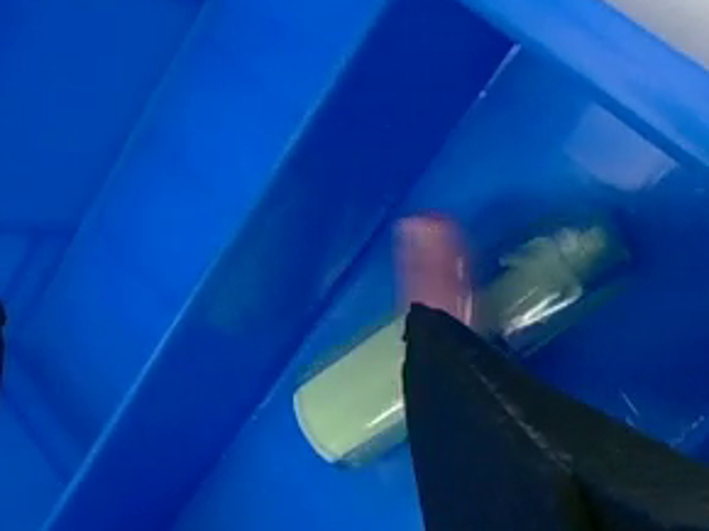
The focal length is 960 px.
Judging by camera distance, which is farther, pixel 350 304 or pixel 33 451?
pixel 33 451

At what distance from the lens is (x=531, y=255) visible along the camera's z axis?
0.666 feet

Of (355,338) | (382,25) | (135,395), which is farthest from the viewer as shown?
(355,338)

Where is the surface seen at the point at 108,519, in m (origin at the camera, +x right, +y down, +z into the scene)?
(-0.060, 0.062, 0.233)

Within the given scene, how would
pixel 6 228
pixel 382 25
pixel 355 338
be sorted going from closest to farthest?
1. pixel 382 25
2. pixel 355 338
3. pixel 6 228

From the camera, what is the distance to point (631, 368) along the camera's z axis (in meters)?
0.202

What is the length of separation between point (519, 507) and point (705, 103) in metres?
0.058

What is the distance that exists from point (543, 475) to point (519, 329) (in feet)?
0.385

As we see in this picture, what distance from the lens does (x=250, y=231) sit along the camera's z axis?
18.7 cm

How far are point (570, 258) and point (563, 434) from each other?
107 millimetres

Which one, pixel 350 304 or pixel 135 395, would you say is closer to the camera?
pixel 135 395

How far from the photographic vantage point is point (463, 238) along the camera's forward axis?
8.48 inches

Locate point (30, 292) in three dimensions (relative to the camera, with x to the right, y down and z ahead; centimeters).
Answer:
(-9.8, 0.8, 28.3)

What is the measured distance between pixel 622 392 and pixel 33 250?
0.165 m

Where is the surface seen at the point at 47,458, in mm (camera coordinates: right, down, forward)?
(-88, 55, 268)

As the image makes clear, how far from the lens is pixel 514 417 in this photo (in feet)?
0.325

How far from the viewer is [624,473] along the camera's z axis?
85 mm

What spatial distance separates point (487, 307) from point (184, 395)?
0.070 metres

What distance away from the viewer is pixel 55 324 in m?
0.289

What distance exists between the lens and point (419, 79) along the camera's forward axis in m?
0.191

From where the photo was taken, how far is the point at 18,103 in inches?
9.07

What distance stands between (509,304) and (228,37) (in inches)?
4.17
